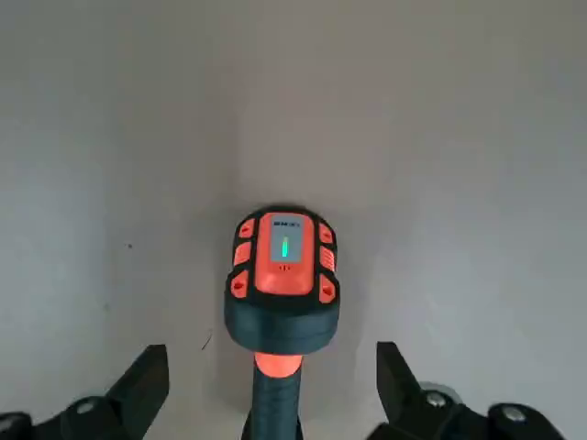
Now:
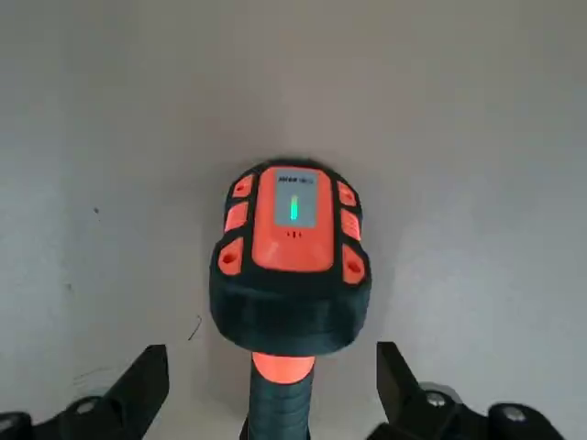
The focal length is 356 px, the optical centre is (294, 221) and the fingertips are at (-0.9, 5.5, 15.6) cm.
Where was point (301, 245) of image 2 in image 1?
[289, 275]
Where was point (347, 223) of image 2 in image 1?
[324, 257]
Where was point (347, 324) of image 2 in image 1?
[323, 332]
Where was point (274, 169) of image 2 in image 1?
[270, 214]
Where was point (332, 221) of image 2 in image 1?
[313, 256]
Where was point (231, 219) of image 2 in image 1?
[238, 255]
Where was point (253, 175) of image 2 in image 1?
[254, 219]
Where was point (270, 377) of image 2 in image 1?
[269, 372]
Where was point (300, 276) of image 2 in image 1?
[289, 298]
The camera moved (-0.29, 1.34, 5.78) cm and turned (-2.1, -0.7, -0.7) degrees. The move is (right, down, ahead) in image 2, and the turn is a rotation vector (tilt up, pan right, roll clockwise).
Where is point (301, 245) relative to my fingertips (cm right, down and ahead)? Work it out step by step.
Match in image 1: (289, 275)
Lens distortion: small
With the camera's turn undone = (289, 275) rotated by (2.1, 0.7, 0.7) degrees = (293, 262)
Parallax in y = 262 - 245 = 17 px
Pixels from centre = 262 - 221 = 41 px
Depth = (focal length * move down - pixels from centre * move ahead) / parallax = (356 * 1.34 - 41 * 5.78) / 17 = (477.04 - 236.98) / 17 = 240.06 / 17 = 14.1 cm
Right of the camera = (x - centre x) * depth / focal length = (301 - 294) * 14.1 / 356 = 0.3 cm
Down from the camera = (y - centre y) * depth / focal length = (245 - 221) * 14.1 / 356 = 1.0 cm
From the fingertips = (right, down, depth) - fingertips = (0.3, 1.0, 14.1) - (-0.9, 5.5, 15.6) = (1.2, -4.5, -1.5) cm
Is that point where the fingertips would close? no
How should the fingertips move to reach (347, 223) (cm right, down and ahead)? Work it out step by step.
Match in image 1: (324, 257)
Lens distortion: small
With the camera's turn undone = (324, 257) rotated by (2.1, 0.7, 0.7) degrees = (328, 244)
Parallax in y = 244 - 223 = 21 px
Pixels from centre = 244 - 221 = 23 px
Depth = (focal length * move down - pixels from centre * move ahead) / parallax = (356 * 1.34 - 23 * 5.78) / 21 = (477.04 - 132.94) / 21 = 344.1 / 21 = 16.4 cm
Right of the camera = (x - centre x) * depth / focal length = (347 - 294) * 16.4 / 356 = 2.4 cm
Down from the camera = (y - centre y) * depth / focal length = (223 - 221) * 16.4 / 356 = 0.1 cm
From the fingertips = (right, down, depth) - fingertips = (2.4, 0.1, 16.4) - (-0.9, 5.5, 15.6) = (3.3, -5.4, 0.8) cm
Is that point where the fingertips would close? no
